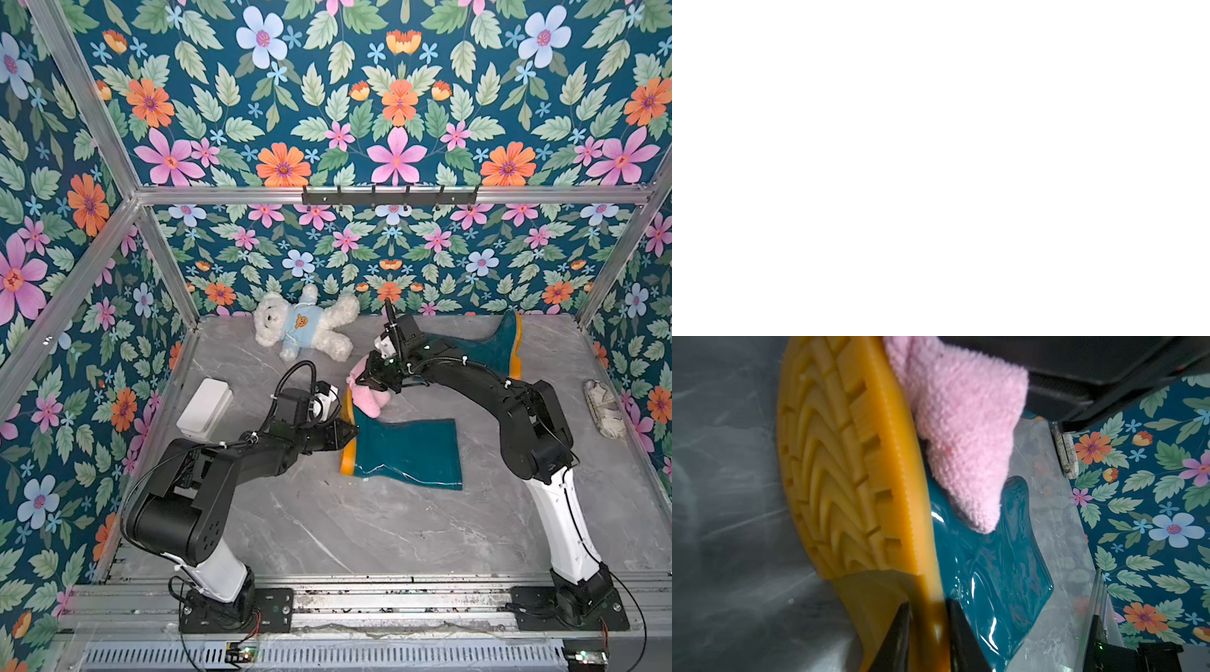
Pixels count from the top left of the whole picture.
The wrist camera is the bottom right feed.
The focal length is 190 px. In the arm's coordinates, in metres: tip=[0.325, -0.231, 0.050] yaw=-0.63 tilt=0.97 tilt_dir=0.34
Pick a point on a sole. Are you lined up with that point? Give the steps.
Sole: at (846, 467)
Spot straight below the gripper: (895, 598)
Error right in the image ≈ -0.054 m
Error up in the image ≈ 0.051 m
Image right, in the arm's axes = (cos(yaw), sin(yaw)) = (cos(-0.63), sin(-0.63)) = (0.808, -0.589)
Image up, in the arm's axes = (-sin(yaw), cos(yaw)) = (0.589, 0.808)
Move = error right × image right + error up × image up = -0.054 × (0.808, -0.589) + 0.051 × (0.589, 0.808) = (-0.014, 0.073) m
New position = tip + move = (0.325, -0.231) + (-0.014, 0.073) = (0.311, -0.158) m
Distance to move = √((-0.014)² + 0.073²) = 0.074 m
Lined up (within 0.02 m)? 0.074 ≥ 0.02, so no
